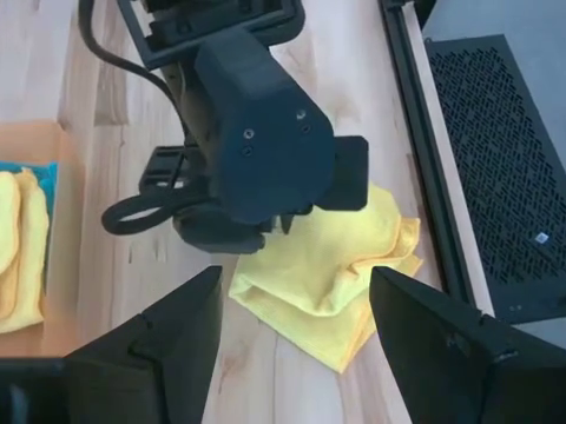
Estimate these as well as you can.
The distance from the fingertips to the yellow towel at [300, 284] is 24.7 centimeters.
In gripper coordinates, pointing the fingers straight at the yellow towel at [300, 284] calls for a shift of 2.5 centimeters right and 12.8 centimeters down.
